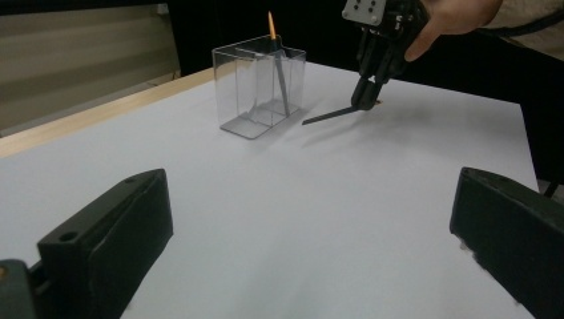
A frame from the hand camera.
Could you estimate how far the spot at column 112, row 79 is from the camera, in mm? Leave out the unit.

1478

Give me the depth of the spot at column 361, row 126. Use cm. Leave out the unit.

40.4

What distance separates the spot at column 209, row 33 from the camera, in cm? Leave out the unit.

141.7

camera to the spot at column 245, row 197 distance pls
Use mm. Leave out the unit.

275

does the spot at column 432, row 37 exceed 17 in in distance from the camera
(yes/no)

No.

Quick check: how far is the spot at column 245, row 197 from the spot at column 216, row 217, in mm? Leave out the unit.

35

